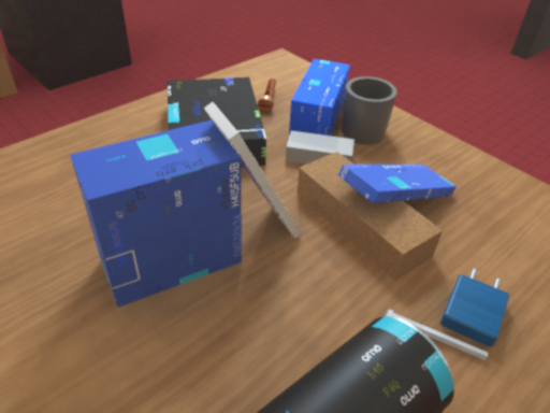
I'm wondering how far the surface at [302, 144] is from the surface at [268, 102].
3.8 in.
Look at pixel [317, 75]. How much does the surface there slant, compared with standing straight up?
90 degrees.
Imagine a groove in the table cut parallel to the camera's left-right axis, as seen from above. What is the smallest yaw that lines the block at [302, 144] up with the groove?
11 degrees.
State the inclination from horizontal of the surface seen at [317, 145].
2 degrees.
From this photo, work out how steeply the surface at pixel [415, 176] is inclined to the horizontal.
22 degrees.
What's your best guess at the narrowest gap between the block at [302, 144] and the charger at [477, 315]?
6.4 in.
